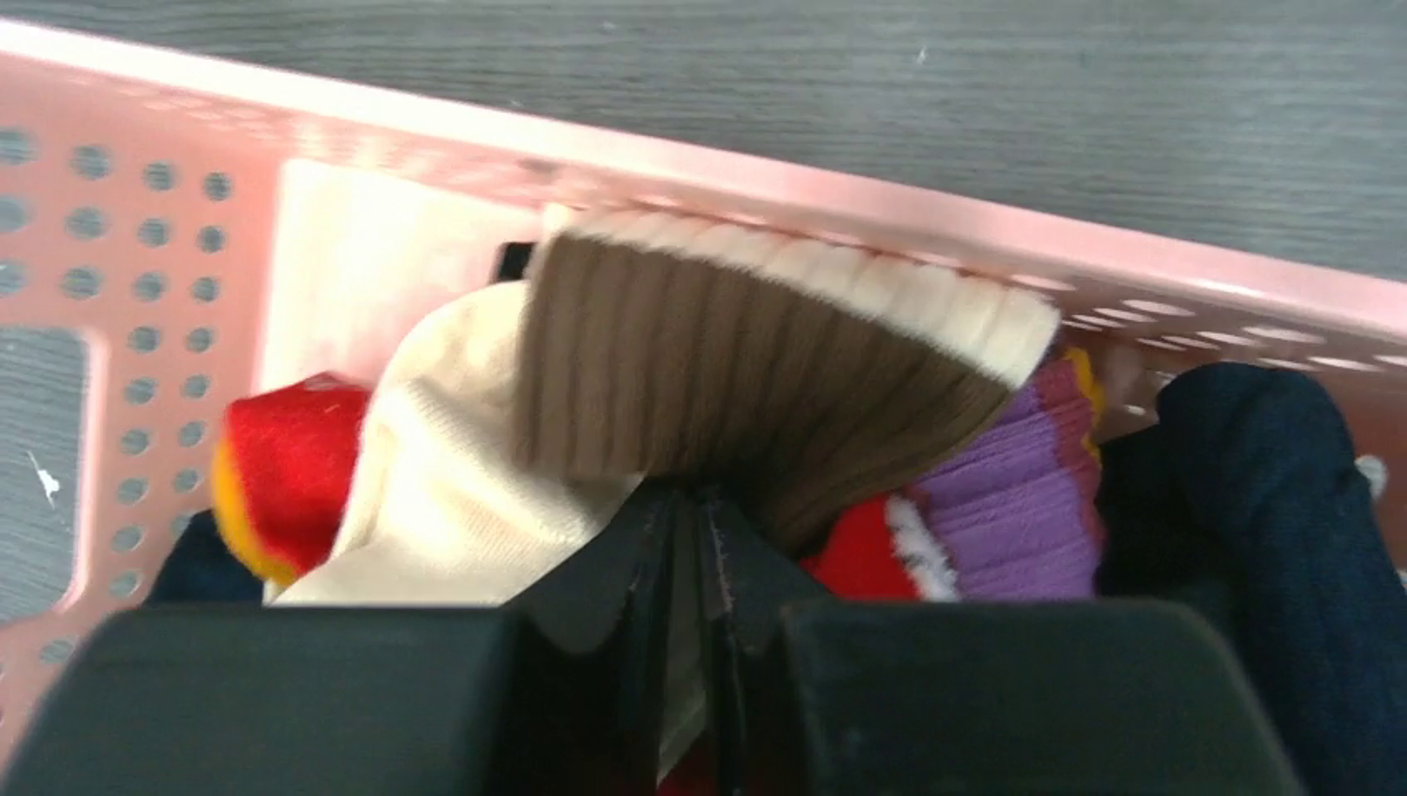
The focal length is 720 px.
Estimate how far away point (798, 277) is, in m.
0.108
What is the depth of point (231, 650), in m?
0.033
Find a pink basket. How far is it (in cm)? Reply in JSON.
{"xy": [314, 199], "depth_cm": 21.8}
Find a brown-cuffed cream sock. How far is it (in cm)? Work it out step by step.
Pixel: (788, 365)
Edge pixels: (525, 333), (975, 433)
Size in the image = sqrt((975 - 525)^2 + (433 - 333)^2) = 461 px
Real size ≈ 7.5 cm
Distance = focal length * real size / size in the image = 720 * 7.5 / 461 = 11.7 cm
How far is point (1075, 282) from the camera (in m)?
0.097
